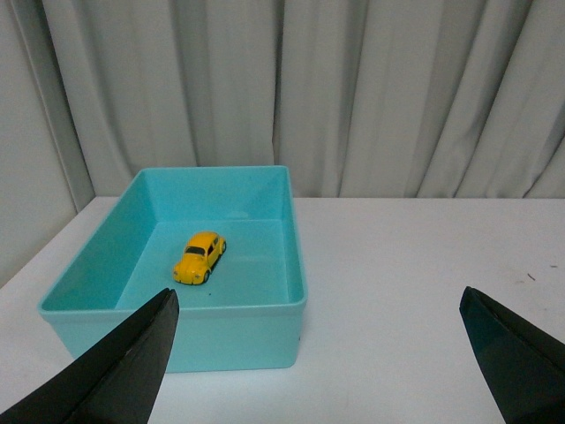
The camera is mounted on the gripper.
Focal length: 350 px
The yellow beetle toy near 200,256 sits 45.9 centimeters from the camera.
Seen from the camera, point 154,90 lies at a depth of 55.8 centimeters.
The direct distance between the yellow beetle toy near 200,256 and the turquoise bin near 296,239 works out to 14.7 centimeters.
